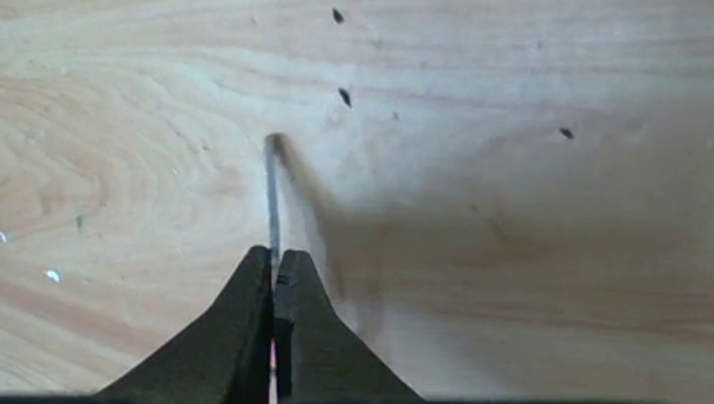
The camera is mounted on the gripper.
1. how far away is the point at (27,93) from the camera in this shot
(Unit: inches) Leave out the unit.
8.1
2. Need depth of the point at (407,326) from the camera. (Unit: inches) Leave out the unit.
5.9
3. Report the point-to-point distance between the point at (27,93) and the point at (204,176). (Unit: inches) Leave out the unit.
2.7
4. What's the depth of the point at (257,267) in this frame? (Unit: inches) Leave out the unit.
5.2
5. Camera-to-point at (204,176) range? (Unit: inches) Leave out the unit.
6.8
